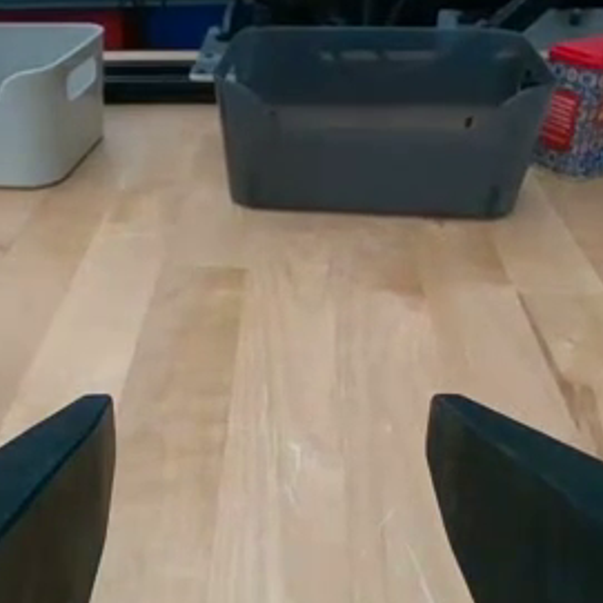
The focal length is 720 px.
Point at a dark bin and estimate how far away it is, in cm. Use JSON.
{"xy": [361, 94], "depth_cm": 53.3}
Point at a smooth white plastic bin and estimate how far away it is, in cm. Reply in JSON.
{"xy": [5, 130], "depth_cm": 46.3}
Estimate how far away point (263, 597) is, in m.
0.228
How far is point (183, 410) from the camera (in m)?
0.305
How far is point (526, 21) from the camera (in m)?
0.609
